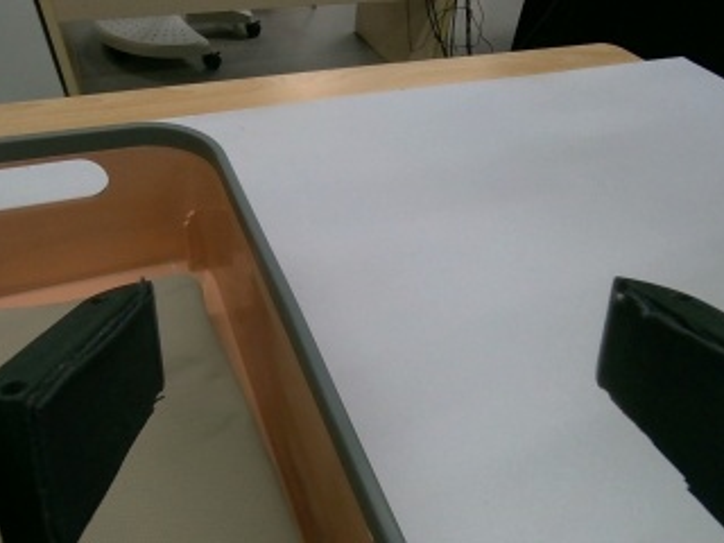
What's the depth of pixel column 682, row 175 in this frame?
Approximately 0.438m.
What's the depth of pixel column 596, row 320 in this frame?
Approximately 0.306m.
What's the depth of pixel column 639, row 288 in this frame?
Approximately 0.085m.
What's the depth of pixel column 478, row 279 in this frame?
Approximately 0.315m.
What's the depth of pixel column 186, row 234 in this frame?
Approximately 0.267m.
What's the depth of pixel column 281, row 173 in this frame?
Approximately 0.363m.
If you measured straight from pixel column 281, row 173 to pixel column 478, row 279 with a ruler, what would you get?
0.162m
